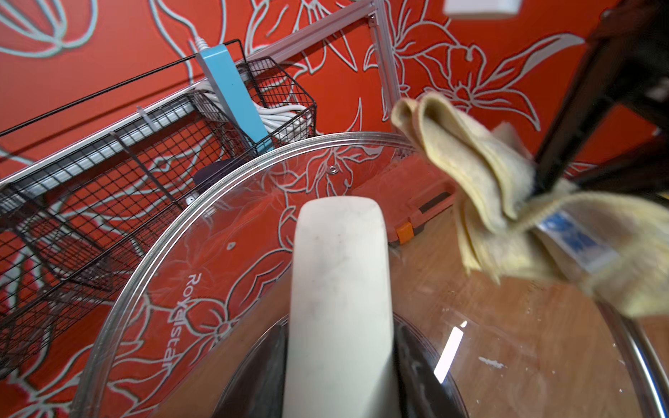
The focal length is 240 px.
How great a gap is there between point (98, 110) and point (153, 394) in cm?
36.4

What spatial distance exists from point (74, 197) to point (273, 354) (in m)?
0.42

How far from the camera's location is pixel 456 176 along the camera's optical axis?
0.12 metres

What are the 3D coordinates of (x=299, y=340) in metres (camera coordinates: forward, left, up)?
(0.085, 0.012, -0.042)

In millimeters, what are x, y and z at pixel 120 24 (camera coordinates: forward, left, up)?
(314, 283, 228)

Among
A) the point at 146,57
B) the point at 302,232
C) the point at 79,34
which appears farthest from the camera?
the point at 146,57

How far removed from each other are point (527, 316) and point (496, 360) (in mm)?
79

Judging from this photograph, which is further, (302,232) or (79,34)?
(79,34)

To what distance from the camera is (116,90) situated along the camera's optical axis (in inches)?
13.05

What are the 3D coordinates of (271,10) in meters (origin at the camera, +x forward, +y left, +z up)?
(0.434, 0.116, 0.344)

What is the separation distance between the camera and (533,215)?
112mm

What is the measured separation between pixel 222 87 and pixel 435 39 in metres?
0.51

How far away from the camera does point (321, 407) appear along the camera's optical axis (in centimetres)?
7.6

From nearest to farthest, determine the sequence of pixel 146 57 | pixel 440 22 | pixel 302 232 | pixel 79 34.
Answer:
pixel 302 232, pixel 79 34, pixel 146 57, pixel 440 22

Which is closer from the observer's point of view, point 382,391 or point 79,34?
point 382,391

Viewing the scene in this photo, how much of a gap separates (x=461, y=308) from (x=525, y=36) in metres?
0.49

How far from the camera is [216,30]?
1.264ft

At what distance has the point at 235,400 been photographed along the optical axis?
67mm

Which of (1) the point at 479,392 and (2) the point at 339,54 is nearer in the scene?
(1) the point at 479,392

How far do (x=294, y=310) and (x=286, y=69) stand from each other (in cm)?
51.5

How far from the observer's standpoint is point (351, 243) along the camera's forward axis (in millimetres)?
99

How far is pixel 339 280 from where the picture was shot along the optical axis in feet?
0.30

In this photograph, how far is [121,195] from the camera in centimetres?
37.1
